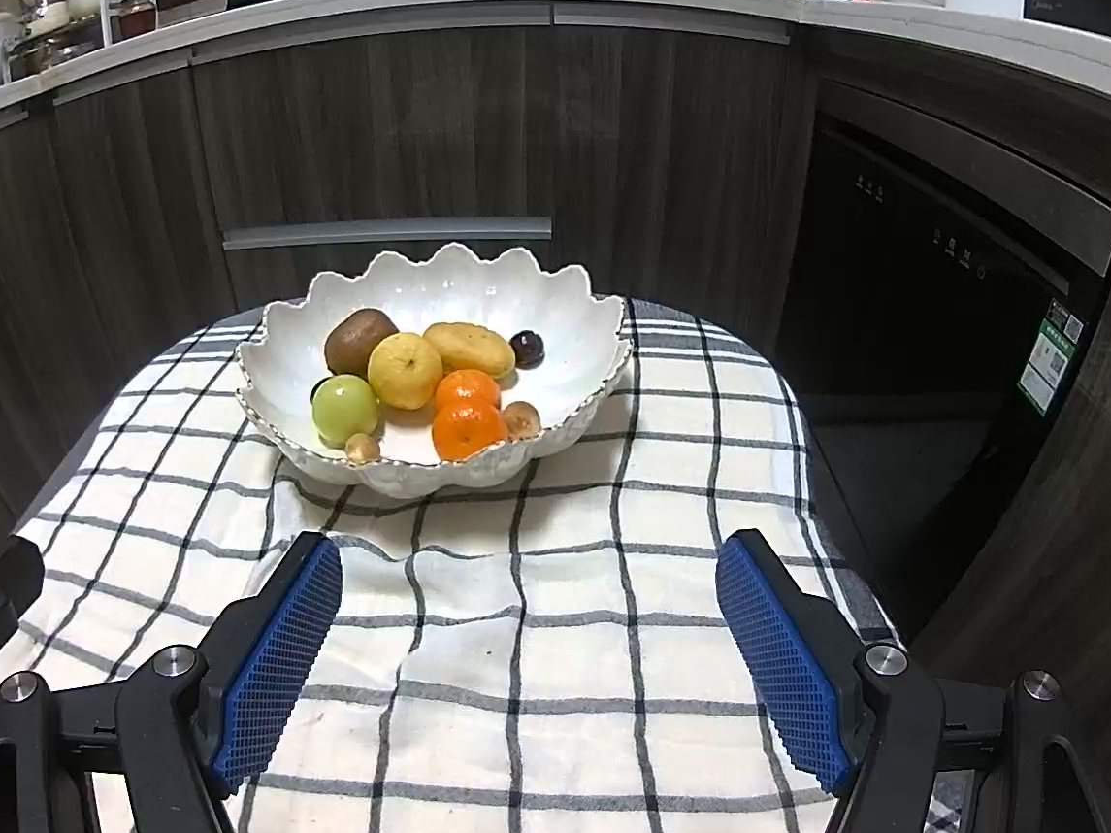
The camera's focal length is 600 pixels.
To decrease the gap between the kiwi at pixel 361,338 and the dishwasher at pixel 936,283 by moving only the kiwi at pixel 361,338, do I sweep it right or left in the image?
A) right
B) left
A) right
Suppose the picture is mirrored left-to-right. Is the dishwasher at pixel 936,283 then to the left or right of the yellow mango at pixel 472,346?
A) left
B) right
A) left
